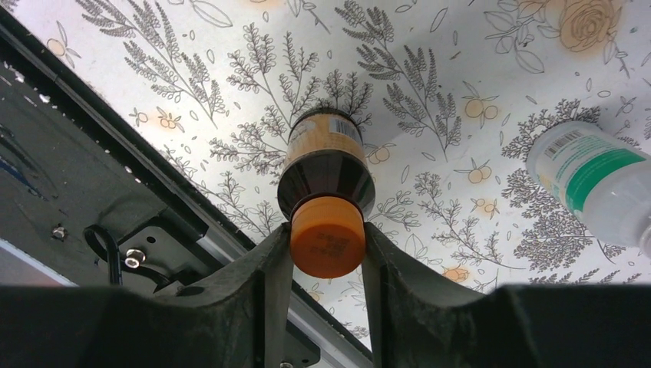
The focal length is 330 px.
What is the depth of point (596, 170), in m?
0.164
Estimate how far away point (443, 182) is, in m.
0.222
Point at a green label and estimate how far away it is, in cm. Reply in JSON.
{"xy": [616, 159], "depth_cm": 16.0}
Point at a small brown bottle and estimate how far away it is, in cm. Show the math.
Pixel: (326, 187)
Edge pixels: (279, 204), (372, 182)
Apparent size = sqrt((372 - 279)**2 + (204 - 182)**2) = 96 px
Physical size ~ 4.2 cm
Distance = focal length * physical size / apparent size = 330 * 4.2 / 96 = 14.4 cm
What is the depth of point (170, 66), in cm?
18.1
